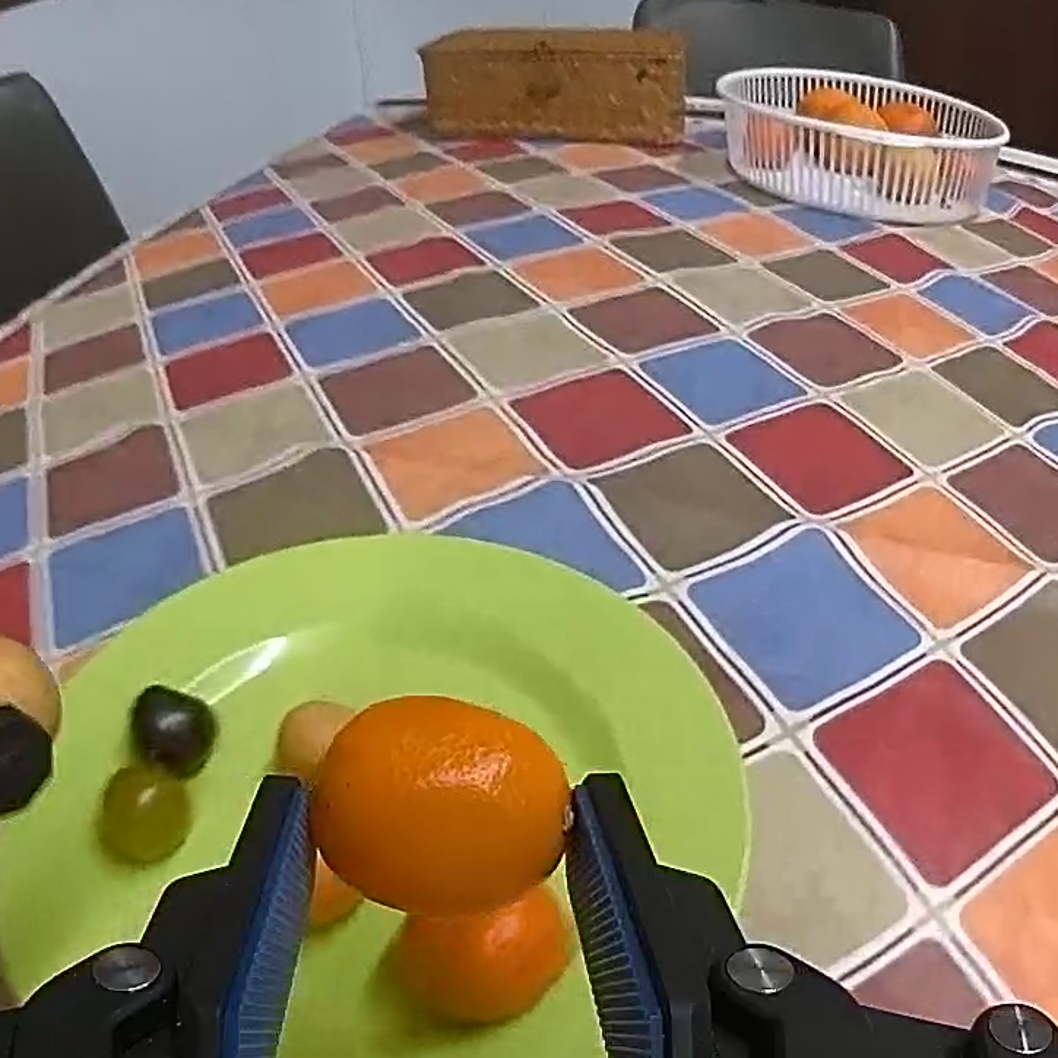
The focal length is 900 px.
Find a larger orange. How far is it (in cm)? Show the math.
Pixel: (439, 800)
Endpoints: (311, 792), (564, 820)
Size in the image = √((564 - 311)² + (820 - 792)²) = 255 px
True size ≈ 3.4 cm
Depth = focal length × true size / size in the image = 900 × 3.4 / 255 = 12.0 cm
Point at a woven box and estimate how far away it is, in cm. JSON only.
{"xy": [610, 86], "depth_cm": 74.9}
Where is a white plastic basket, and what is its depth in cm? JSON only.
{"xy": [829, 167], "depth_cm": 61.9}
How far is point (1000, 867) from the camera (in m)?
0.22
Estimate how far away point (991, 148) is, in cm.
56.1
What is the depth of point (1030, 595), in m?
0.30
